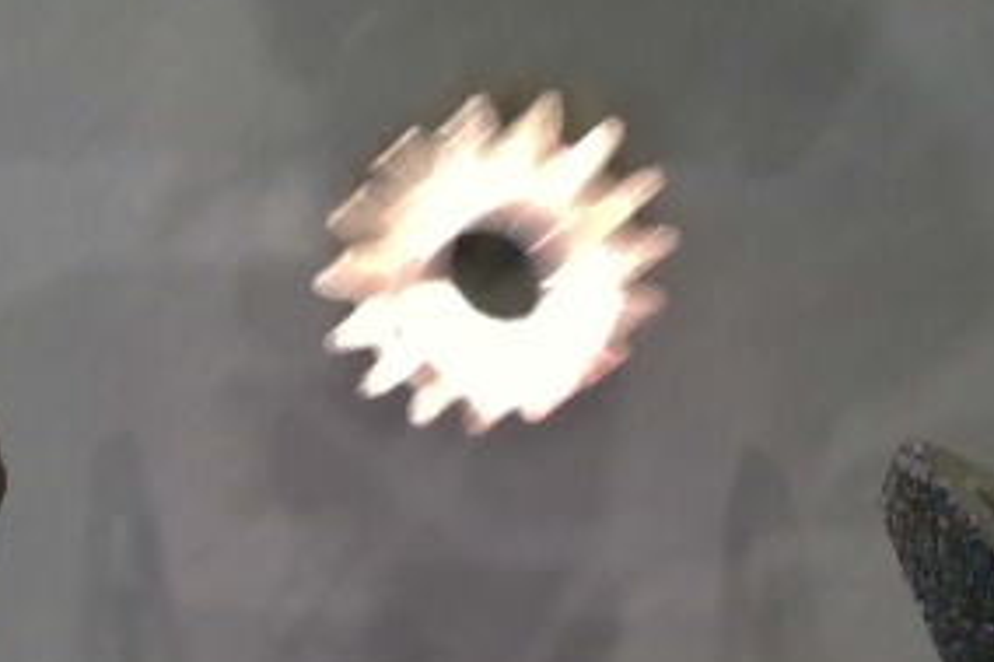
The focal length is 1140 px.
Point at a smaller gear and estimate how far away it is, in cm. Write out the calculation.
Position in the image: (498, 267)
Edge pixels: (397, 140), (590, 380)
Size in the image = sqrt((590 - 397)**2 + (380 - 140)**2) = 308 px
Actual size ~ 4.0 cm
Distance = focal length * actual size / size in the image = 1140 * 4.0 / 308 = 14.8 cm
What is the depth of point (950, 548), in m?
0.113
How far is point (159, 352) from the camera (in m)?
0.175
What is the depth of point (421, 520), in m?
0.192
